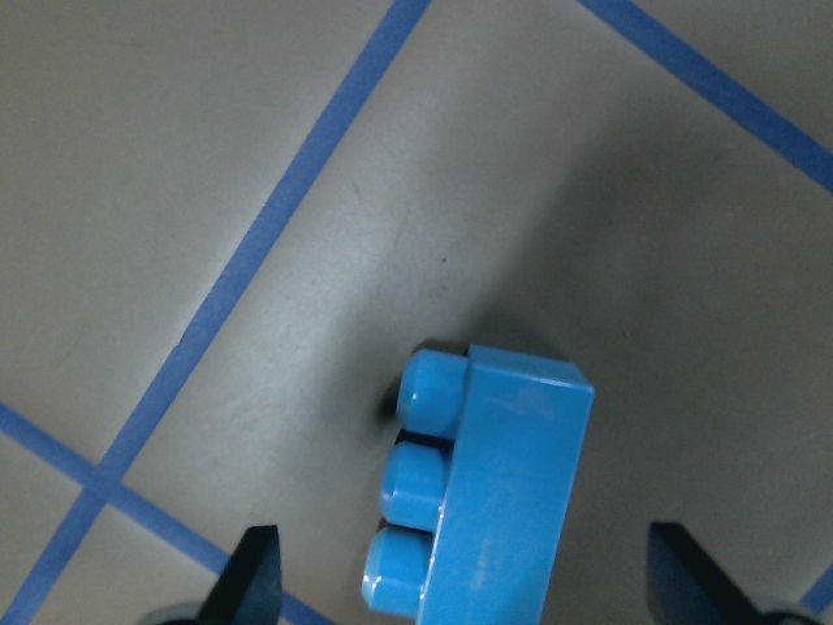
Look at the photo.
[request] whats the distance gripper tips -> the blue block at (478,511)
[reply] The blue block at (478,511) is 27 mm away.
